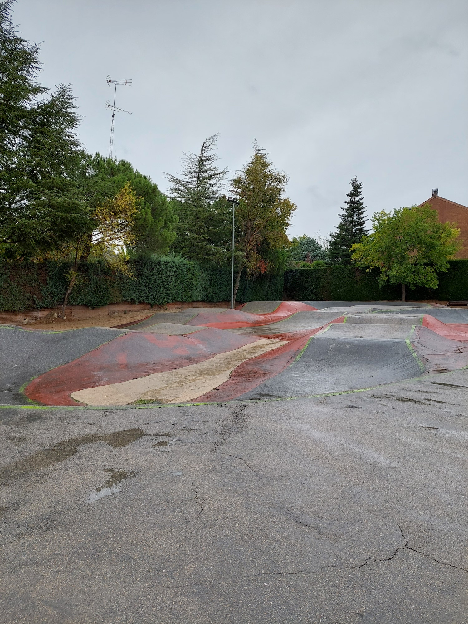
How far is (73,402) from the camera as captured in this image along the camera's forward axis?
17.4 feet

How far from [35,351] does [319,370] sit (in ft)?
20.8

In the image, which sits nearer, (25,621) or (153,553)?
(25,621)

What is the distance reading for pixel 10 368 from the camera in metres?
7.34

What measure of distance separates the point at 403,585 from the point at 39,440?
322 centimetres

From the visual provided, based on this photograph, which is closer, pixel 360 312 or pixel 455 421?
pixel 455 421

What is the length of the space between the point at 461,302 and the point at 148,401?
82.9 ft

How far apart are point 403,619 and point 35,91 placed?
15.5 metres

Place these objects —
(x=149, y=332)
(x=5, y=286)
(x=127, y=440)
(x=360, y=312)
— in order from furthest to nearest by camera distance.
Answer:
1. (x=360, y=312)
2. (x=5, y=286)
3. (x=149, y=332)
4. (x=127, y=440)

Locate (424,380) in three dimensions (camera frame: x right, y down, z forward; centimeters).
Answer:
(325, 118, 613)

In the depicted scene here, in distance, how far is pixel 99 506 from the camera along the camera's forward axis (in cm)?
228

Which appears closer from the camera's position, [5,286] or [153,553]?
[153,553]

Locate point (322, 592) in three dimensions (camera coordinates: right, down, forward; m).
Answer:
(0.39, 1.25, 1.60)

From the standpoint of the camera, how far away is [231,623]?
145cm

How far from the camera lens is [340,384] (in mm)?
6094

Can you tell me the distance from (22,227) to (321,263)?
1254 inches

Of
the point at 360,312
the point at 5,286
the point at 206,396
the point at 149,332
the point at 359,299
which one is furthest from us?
the point at 359,299

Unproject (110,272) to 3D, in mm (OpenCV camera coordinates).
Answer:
(-5812, -1844, 16891)

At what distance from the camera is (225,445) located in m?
3.32

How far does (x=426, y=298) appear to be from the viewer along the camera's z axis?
26188 millimetres

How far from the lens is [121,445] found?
131 inches

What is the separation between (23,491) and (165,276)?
17567 millimetres

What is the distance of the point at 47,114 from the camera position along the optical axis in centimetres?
1230
